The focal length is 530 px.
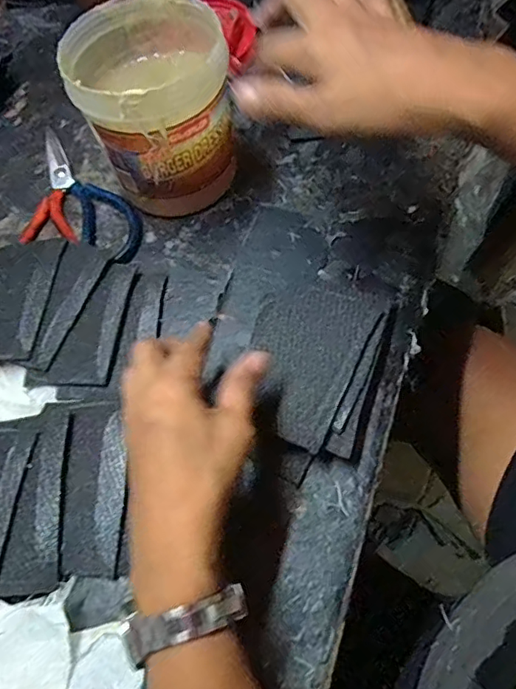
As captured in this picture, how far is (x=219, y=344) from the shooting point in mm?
402

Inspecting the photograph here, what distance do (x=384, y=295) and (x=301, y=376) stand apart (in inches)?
3.88

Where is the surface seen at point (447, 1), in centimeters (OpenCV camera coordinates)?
(19.9, -36.1, 55.3)

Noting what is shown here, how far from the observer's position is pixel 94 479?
1.142 feet

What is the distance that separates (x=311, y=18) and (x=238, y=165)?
0.599ft

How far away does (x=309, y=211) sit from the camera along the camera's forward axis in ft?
1.49

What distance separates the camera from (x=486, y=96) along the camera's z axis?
0.26 metres

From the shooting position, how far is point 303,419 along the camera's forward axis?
0.34m

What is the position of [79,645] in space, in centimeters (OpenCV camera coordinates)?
(-10.5, 17.7, 31.4)

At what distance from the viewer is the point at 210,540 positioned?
25.7cm

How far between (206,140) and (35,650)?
14.06 inches

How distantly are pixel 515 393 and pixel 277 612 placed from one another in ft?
1.08

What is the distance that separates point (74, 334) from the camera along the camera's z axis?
39.8 cm

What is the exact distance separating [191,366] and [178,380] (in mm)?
14

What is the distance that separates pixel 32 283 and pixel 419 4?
0.49 m

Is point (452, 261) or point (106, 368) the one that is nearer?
point (106, 368)

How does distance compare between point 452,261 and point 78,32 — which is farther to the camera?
point 452,261

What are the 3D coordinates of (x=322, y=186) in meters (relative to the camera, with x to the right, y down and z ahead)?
(0.057, -0.139, 0.464)

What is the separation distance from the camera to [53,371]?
1.279ft

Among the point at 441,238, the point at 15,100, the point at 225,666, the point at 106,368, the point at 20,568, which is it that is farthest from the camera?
the point at 15,100

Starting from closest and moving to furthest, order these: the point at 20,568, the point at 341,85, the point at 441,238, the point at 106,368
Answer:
the point at 341,85
the point at 20,568
the point at 106,368
the point at 441,238

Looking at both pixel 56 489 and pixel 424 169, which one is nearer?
pixel 56 489

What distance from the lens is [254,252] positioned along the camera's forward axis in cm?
44.1
